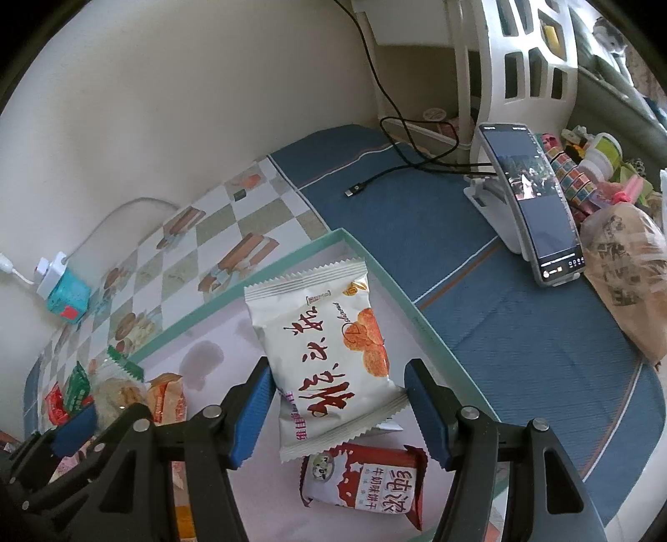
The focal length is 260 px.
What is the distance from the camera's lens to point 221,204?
35.5cm

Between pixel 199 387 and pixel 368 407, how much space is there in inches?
6.78

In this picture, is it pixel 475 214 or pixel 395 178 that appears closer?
pixel 475 214

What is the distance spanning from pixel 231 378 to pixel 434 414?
173 mm

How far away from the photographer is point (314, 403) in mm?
98

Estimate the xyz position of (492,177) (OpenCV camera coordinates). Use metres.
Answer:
(0.180, -0.136, 0.236)

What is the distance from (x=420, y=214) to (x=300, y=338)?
0.204m

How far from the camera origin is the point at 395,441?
0.146 metres

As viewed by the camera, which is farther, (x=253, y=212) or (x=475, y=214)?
(x=253, y=212)

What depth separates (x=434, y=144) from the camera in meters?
0.333

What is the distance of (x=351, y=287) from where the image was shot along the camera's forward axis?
126mm

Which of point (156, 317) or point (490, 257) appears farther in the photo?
point (156, 317)

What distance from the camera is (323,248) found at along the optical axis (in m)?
0.225

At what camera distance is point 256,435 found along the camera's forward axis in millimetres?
82

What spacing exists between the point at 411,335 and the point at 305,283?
0.095m

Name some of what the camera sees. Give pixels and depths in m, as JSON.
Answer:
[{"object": "red-and-white biscuit pack", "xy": [367, 480], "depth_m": 0.115}, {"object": "white snack bag", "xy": [325, 346], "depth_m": 0.109}]

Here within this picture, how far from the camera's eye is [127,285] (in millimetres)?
315

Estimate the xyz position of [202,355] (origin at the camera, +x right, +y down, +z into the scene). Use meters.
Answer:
(-0.128, 0.058, 0.213)
